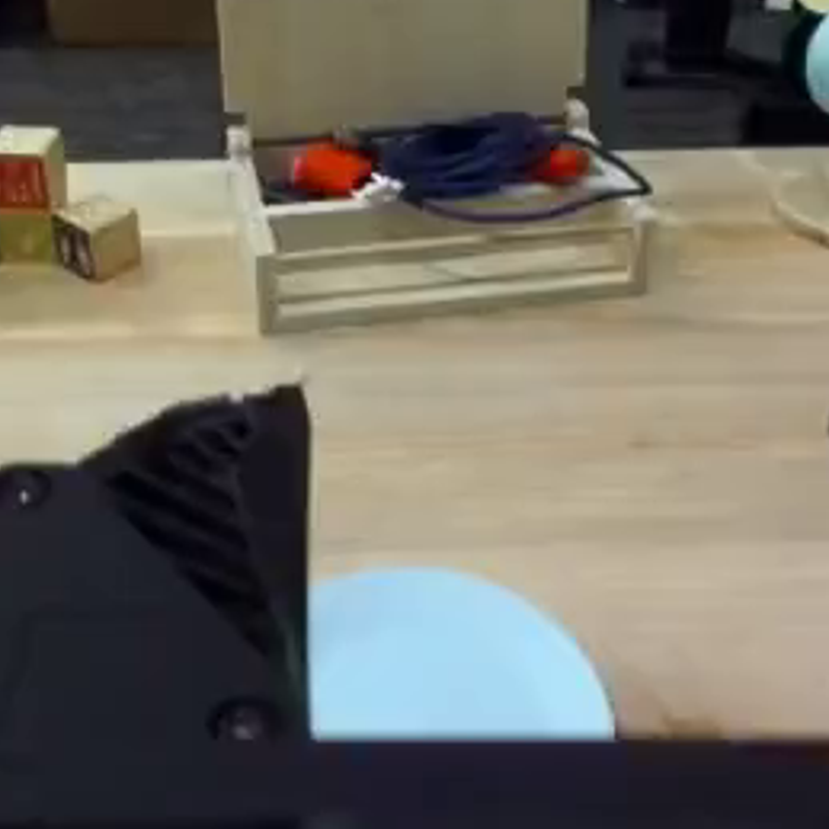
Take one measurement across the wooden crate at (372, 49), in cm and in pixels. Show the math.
True size ≈ 17.9 cm
Edge pixels: (231, 127), (578, 89)
Size in pixels = √((578 - 231)² + (127 - 89)²) = 349 px
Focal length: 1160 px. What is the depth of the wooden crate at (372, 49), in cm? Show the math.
Distance from the camera = focal length × true size / size in pixels = 1160 × 17.9 / 349 = 59.5 cm
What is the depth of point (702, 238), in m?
0.589
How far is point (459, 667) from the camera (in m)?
0.364
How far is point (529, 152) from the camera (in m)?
0.548
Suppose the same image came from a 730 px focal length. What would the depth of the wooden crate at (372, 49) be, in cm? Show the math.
Distance from the camera = focal length × true size / size in pixels = 730 × 17.9 / 349 = 37.4 cm
